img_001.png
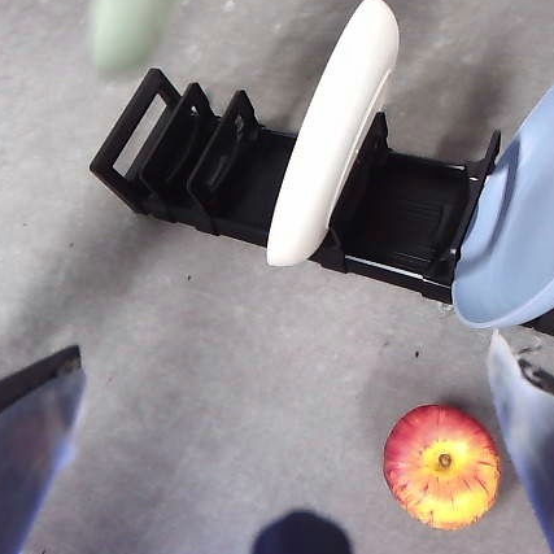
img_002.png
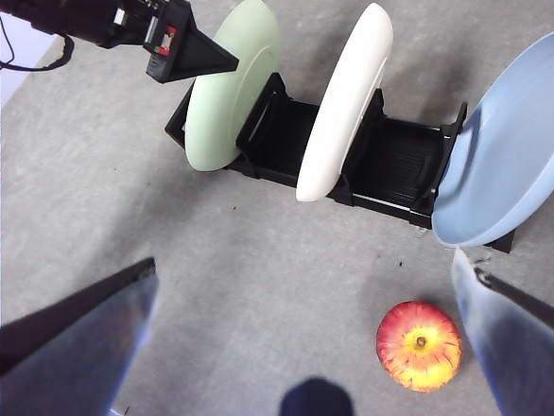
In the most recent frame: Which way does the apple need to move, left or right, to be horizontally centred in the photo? left
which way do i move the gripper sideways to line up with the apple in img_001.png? right
